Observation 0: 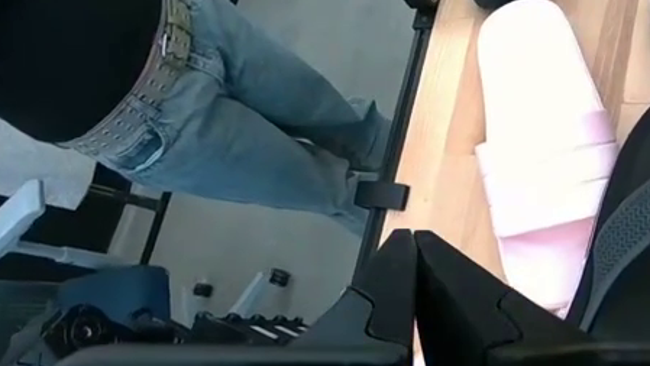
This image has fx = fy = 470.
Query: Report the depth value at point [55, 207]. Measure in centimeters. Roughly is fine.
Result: It's 218 cm away.
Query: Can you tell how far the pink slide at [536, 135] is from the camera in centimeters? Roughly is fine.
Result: Its depth is about 32 cm.
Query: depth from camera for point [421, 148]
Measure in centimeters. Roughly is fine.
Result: Roughly 44 cm.
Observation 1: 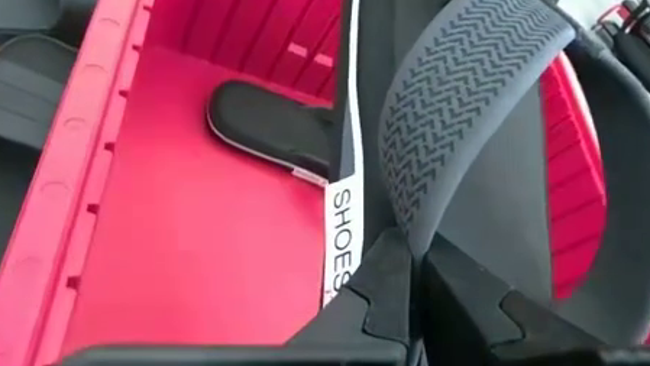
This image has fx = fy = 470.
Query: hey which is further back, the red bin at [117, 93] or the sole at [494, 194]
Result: The red bin, I'd say.
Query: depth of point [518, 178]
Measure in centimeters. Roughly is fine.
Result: Somewhere near 17 cm.
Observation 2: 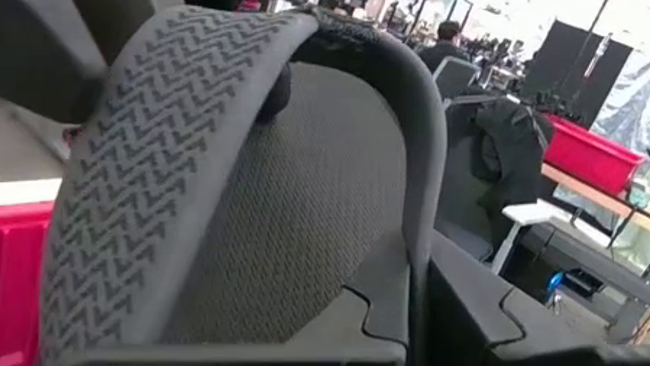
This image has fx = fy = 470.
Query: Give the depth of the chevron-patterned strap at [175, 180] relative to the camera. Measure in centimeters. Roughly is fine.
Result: Roughly 8 cm from the viewpoint.
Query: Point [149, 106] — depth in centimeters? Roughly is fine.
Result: It's roughly 8 cm from the lens.
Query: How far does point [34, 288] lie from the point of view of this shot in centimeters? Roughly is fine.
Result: Around 38 cm.
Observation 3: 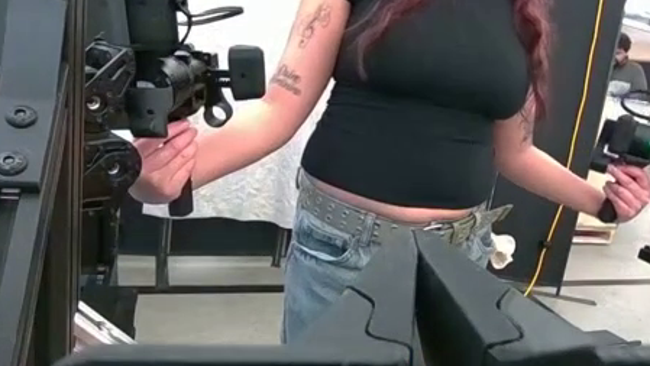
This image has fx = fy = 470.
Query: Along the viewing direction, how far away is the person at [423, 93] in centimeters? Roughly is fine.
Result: Its depth is about 64 cm.
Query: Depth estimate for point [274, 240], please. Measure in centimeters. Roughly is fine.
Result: 251 cm from the camera.
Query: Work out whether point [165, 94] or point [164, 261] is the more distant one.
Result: Point [164, 261], I'd say.
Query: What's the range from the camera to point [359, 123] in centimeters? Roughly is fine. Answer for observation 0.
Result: Approximately 108 cm.
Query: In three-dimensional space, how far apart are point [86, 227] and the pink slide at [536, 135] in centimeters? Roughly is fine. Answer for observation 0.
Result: Somewhere around 237 cm.
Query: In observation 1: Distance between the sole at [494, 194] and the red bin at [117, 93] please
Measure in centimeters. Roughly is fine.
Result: The distance is about 18 cm.
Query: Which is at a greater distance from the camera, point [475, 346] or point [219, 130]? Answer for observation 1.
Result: Point [219, 130] is farther.
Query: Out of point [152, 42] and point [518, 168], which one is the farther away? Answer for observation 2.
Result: Point [518, 168] is deeper.
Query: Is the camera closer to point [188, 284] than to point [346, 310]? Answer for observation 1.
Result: No.
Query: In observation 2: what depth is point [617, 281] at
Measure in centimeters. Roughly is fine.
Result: Approximately 215 cm.
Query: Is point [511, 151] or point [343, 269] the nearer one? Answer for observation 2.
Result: I'd say point [343, 269].
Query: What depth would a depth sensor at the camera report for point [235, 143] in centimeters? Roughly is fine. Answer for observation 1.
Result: 48 cm.
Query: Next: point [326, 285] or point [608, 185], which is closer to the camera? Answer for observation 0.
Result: That would be point [608, 185].
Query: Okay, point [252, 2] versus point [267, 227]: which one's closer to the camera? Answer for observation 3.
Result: Point [252, 2] sits closer.
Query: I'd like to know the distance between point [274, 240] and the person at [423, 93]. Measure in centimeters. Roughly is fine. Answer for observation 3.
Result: Around 197 cm.
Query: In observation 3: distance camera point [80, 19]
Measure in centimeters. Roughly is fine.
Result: 21 cm or so.
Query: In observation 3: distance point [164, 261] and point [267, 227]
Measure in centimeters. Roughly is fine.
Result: Around 51 cm.
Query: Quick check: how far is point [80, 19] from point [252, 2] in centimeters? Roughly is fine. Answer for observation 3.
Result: Estimated: 203 cm.
